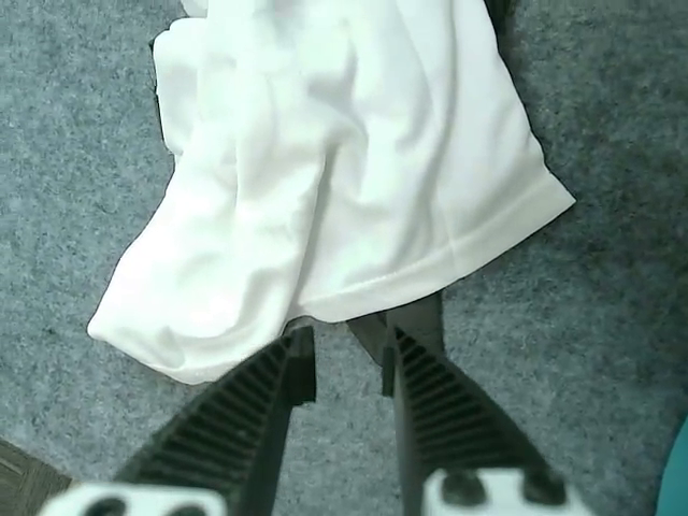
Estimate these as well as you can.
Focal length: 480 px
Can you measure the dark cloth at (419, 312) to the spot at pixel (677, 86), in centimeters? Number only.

15.9

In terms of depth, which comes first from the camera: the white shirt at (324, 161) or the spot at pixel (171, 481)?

spot at pixel (171, 481)

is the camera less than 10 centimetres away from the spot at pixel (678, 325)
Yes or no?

No

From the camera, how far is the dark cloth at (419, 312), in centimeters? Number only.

24.0

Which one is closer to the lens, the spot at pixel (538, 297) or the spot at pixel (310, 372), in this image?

spot at pixel (310, 372)

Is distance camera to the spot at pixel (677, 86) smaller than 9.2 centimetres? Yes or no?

No

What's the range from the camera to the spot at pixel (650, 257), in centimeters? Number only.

23.0

